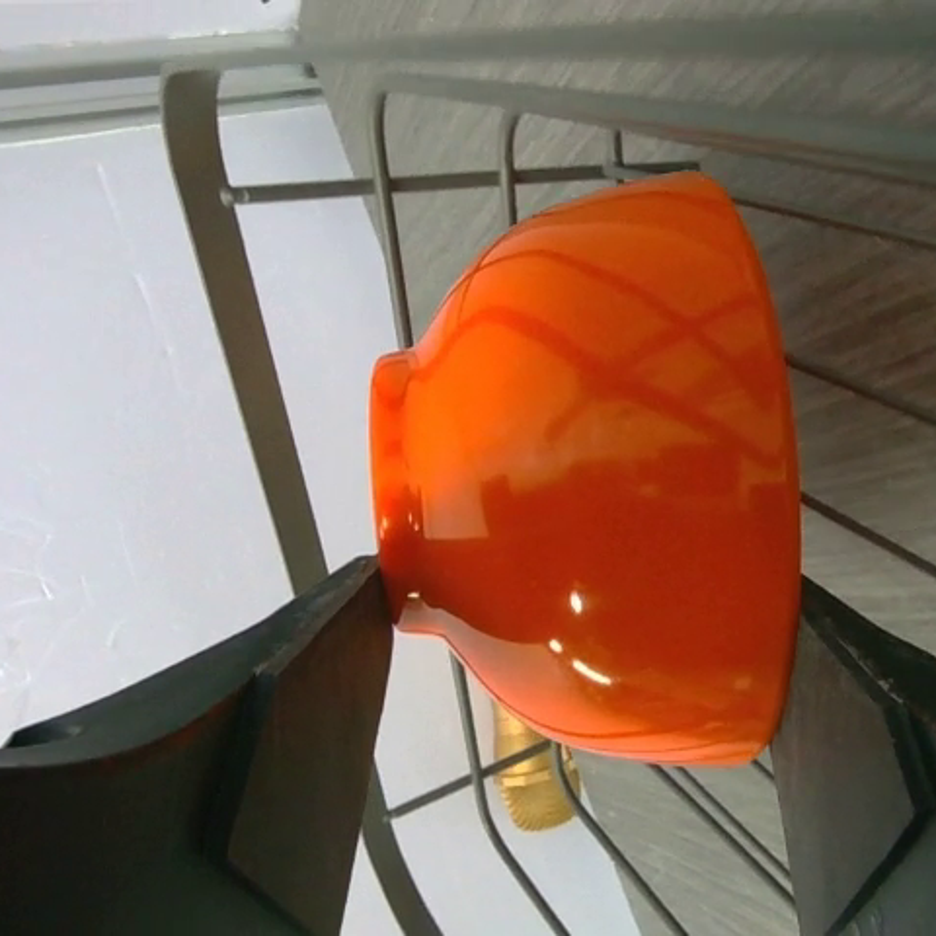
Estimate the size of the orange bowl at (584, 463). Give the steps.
Physical size ≈ 8.1 cm
Edges: (562, 205), (608, 753)
Size in pixels = √((608 - 562)² + (753 - 205)²) = 550 px
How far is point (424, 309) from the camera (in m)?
0.389
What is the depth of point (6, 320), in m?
0.395
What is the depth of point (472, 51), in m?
0.275
